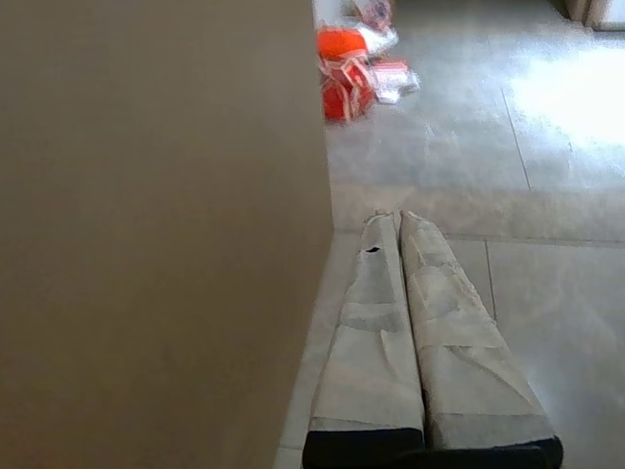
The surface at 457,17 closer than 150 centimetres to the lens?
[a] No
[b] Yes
[a]
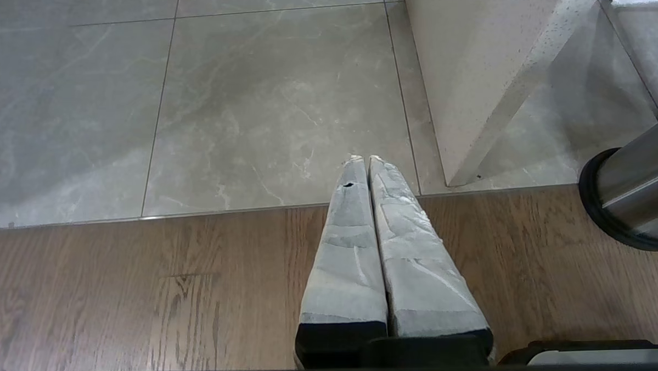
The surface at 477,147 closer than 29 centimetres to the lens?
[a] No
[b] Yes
[a]
